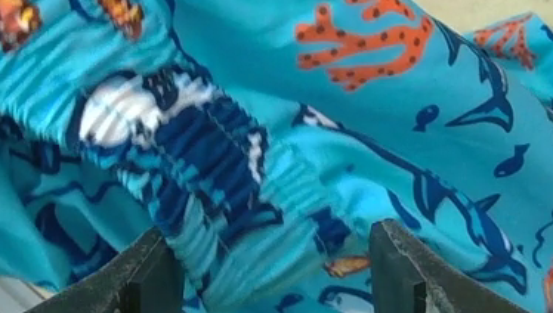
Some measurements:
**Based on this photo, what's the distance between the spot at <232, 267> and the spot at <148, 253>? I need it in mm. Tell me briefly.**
approx 25 millimeters

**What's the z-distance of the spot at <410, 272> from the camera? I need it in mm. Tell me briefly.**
Maybe 108 millimeters.

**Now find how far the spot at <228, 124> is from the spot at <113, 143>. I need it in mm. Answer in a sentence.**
The distance is about 25 millimeters.

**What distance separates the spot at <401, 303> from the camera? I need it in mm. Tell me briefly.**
About 113 millimeters from the camera.

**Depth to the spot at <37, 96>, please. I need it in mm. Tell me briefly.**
Maybe 126 millimeters.

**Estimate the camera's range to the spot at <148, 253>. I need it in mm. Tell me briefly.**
Close to 118 millimeters.

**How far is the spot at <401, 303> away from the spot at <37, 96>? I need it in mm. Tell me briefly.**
Best guess: 80 millimeters.

